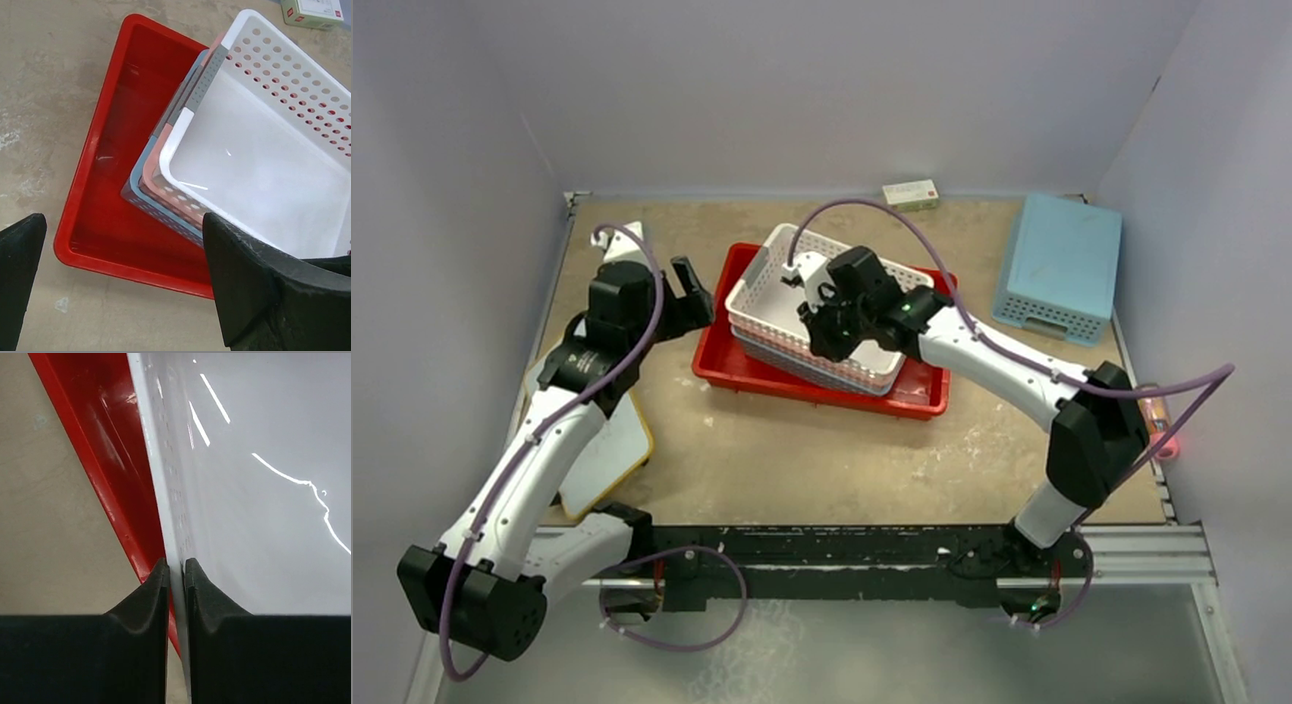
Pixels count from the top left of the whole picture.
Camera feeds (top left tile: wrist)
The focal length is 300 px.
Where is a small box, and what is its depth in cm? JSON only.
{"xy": [310, 5], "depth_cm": 52.8}
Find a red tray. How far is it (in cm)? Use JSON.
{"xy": [109, 189], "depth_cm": 38.0}
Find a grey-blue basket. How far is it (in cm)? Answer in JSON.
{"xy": [133, 190], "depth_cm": 28.8}
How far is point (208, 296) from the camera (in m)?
0.32
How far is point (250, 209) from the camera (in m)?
0.35
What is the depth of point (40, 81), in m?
0.38
